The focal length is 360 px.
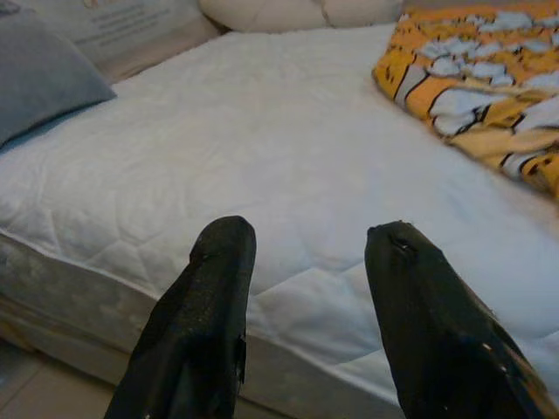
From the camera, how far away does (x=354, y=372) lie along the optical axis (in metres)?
0.337

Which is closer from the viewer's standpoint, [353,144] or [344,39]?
[353,144]

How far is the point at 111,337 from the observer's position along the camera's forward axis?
56.4 centimetres

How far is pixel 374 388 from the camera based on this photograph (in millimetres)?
329

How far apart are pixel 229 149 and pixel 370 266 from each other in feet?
1.590

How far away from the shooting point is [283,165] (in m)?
0.502

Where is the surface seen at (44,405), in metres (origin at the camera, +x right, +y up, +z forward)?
(-0.532, -0.438, 0.808)

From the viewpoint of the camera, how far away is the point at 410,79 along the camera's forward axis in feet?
1.906

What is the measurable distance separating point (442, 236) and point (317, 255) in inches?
4.91

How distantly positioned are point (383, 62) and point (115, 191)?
61.3 cm

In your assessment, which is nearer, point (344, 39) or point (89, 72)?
point (89, 72)

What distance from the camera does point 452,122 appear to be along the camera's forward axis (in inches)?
19.31

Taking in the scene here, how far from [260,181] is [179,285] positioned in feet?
1.344

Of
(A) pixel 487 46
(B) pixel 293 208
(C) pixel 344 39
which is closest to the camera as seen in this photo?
(B) pixel 293 208

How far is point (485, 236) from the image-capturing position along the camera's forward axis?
13.56 inches

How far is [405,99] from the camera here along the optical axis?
1.900 feet

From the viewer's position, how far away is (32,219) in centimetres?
52.0

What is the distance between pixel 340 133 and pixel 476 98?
0.196 metres

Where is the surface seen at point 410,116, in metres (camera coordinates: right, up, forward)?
(0.208, 0.151, 0.571)

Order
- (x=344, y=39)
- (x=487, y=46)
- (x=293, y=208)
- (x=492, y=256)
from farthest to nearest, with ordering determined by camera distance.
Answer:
1. (x=344, y=39)
2. (x=487, y=46)
3. (x=293, y=208)
4. (x=492, y=256)

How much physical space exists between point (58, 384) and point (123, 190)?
62.7 cm

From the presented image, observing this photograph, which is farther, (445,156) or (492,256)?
(445,156)

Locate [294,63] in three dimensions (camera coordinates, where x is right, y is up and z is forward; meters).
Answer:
(0.035, 0.373, 0.904)
